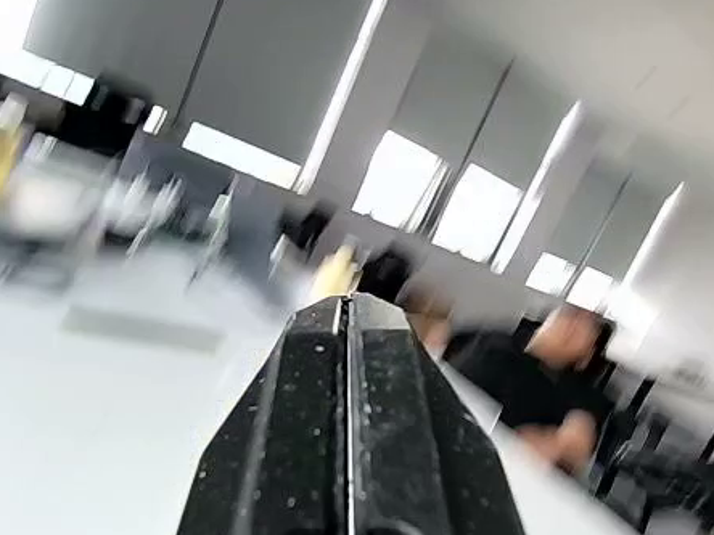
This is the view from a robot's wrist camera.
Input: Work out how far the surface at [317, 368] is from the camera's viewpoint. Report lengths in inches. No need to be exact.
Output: 3 inches
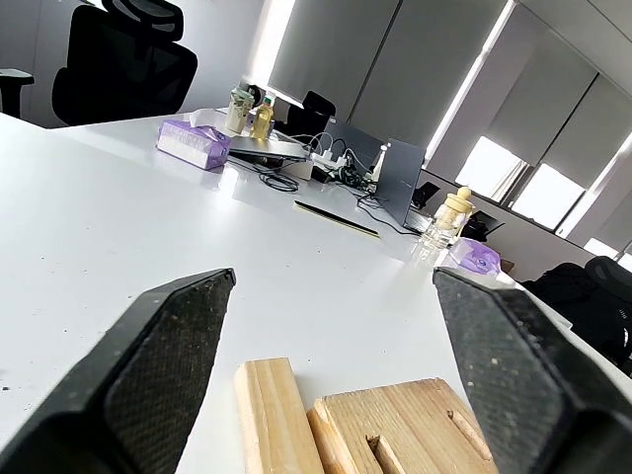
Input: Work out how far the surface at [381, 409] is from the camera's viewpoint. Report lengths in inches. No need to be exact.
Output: 8 inches
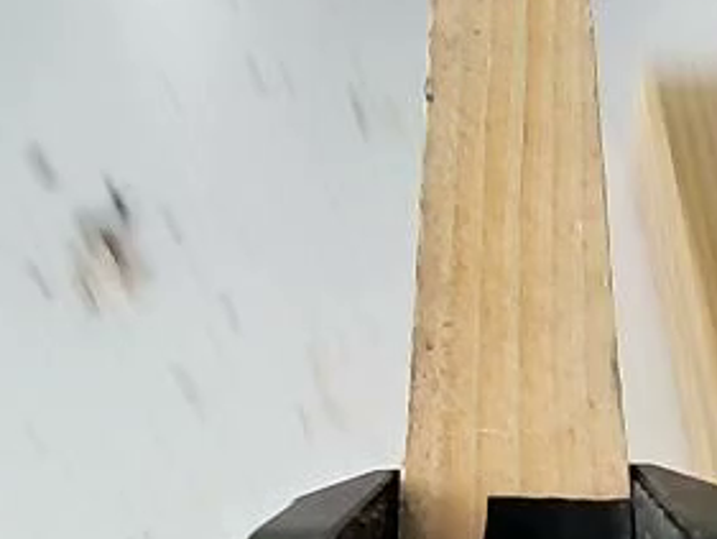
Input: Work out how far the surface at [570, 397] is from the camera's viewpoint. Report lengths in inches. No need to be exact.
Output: 4 inches
